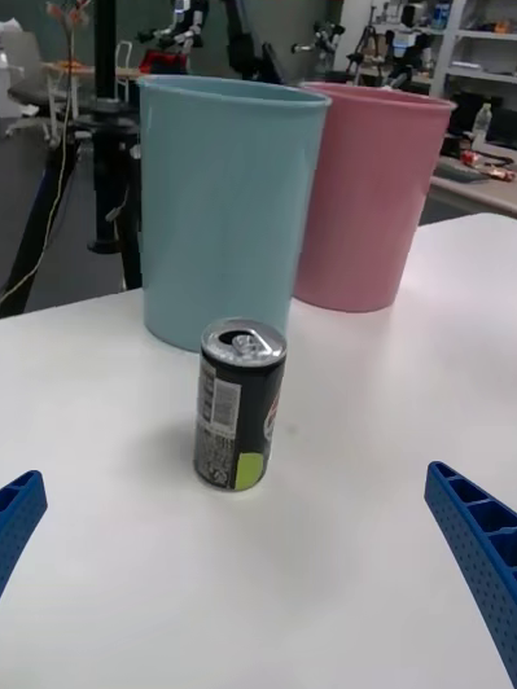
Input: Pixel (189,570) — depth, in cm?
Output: 28.2 centimeters
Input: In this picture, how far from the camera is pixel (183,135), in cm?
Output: 37.2 centimeters
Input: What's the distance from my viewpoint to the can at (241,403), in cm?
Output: 29.9 centimeters
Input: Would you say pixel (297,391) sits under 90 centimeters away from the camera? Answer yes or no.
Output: Yes
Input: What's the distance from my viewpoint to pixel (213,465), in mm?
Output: 328 millimeters
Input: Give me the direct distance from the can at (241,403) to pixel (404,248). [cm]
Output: 35.2 centimeters
